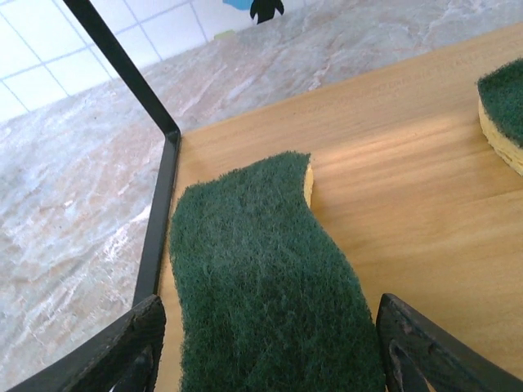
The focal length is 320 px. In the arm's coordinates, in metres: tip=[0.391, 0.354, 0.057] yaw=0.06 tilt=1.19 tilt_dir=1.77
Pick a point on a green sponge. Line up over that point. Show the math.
Green sponge: at (257, 253)
Going straight down, the gripper lands at: (304, 347)
Gap right in the picture ≈ -0.007 m
Gap up in the picture ≈ 0.025 m
Picture right, in the arm's axes = (cos(yaw), sin(yaw)) = (cos(0.06), sin(0.06)) = (0.998, 0.060)
Picture up, in the arm's axes = (-sin(yaw), cos(yaw)) = (-0.060, 0.998)
Move = gap right × picture right + gap up × picture up = -0.007 × (0.998, 0.060) + 0.025 × (-0.060, 0.998) = (-0.008, 0.025) m
Goal = tip + move = (0.391, 0.354) + (-0.008, 0.025) = (0.383, 0.379) m
Distance to move = √((-0.008)² + 0.025²) = 0.026 m
Lined up before the move (within 0.02 m)? 0.026 ≥ 0.02, so no
